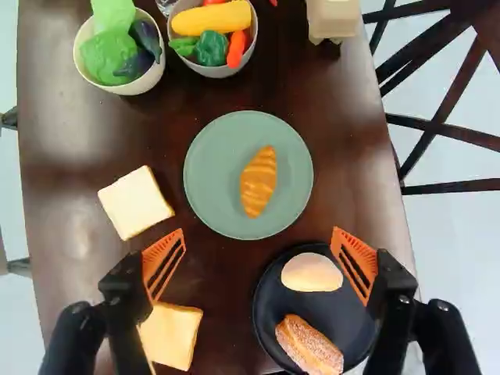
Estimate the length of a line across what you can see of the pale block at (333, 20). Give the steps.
Physical span ≈ 9.5 cm
Edges: (308, 22), (359, 19)
Span in the image = sqrt((359 - 308)^2 + (22 - 19)^2) = 51 px
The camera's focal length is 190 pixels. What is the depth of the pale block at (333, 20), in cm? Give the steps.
Depth = focal length * physical span / span in the image = 190 * 9.5 / 51 = 35.4 cm
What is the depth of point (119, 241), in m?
0.376
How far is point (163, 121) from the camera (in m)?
0.389
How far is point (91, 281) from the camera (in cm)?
37.1
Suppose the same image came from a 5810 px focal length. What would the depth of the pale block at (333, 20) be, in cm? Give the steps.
Depth = focal length * physical span / span in the image = 5810 * 9.5 / 51 = 1082.3 cm
